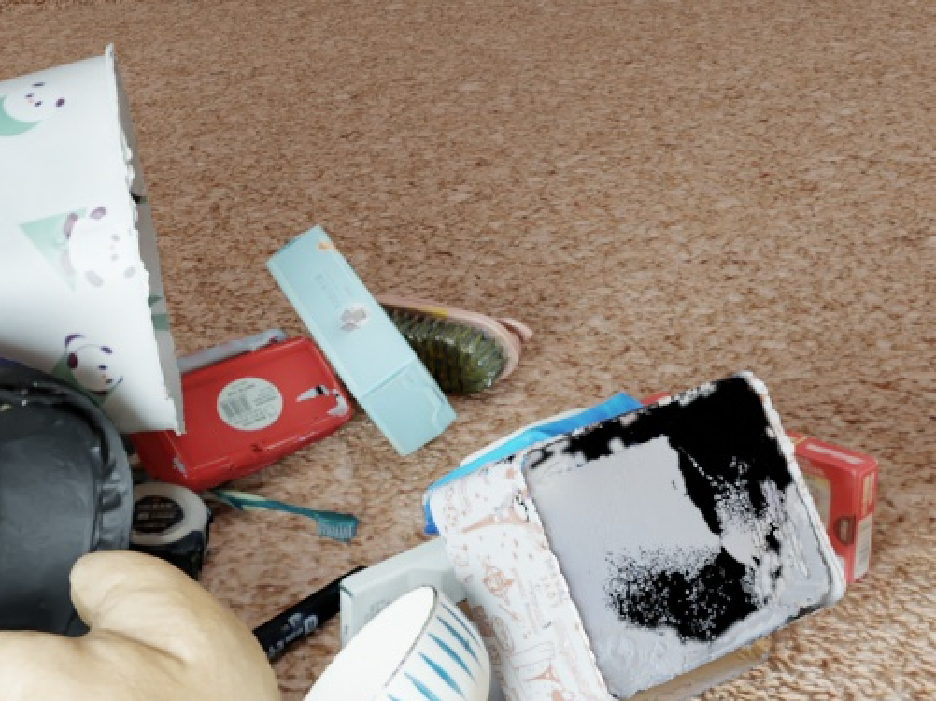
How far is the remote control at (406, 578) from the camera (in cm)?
96.3
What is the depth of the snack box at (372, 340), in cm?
120.4
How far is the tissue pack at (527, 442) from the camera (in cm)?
102.1
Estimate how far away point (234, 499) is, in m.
1.11
